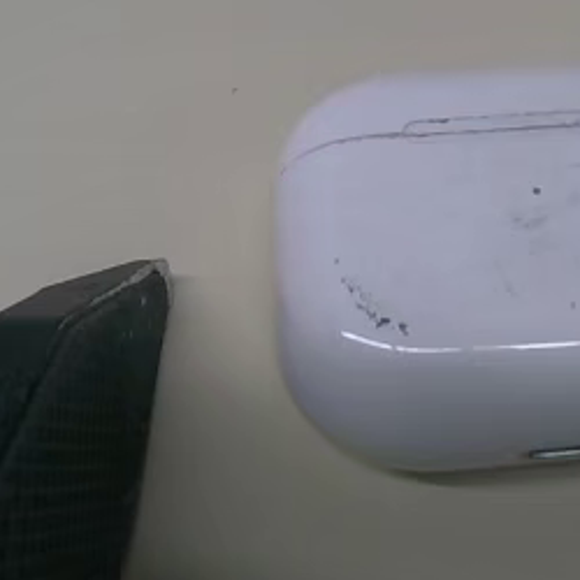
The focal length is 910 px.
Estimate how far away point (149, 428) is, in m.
0.097
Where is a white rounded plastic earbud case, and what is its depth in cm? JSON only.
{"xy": [534, 274], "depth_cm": 8.6}
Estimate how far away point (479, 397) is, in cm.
8.2
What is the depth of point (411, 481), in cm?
9.6
